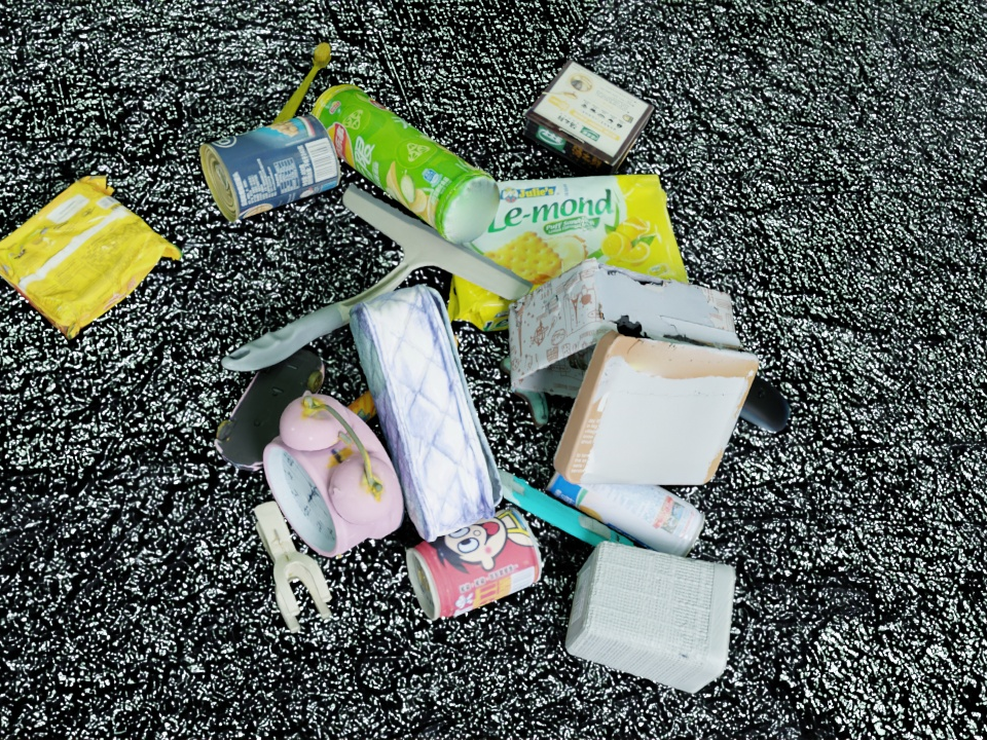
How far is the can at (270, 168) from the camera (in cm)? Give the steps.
Opposite edges: (208, 186), (333, 144)
Actual size across the view ≈ 12.7 cm
Apparent size = √((333 - 208)² + (186 - 144)²) = 132 px
Focal length ≈ 940 px
Depth = focal length · actual size / apparent size = 940 · 12.7 / 132 = 90.4 cm
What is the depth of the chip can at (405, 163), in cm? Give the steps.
Opposite edges: (315, 103), (492, 222)
Actual size across the view ≈ 20.6 cm
Apparent size = √((492 - 315)² + (222 - 103)²) = 213 px
Depth = focal length · actual size / apparent size = 940 · 20.6 / 213 = 90.9 cm
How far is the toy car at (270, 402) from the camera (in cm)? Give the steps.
Opposite edges: (311, 351), (226, 461)
Actual size across the view ≈ 11.9 cm
Apparent size = √((311 - 226)² + (461 - 351)²) = 139 px
Depth = focal length · actual size / apparent size = 940 · 11.9 / 139 = 80.5 cm
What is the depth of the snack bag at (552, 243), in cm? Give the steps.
Opposite edges: (448, 303), (676, 241)
Actual size across the view ≈ 23.5 cm
Apparent size = √((676 - 448)² + (303 - 241)²) = 236 px
Depth = focal length · actual size / apparent size = 940 · 23.5 / 236 = 93.6 cm
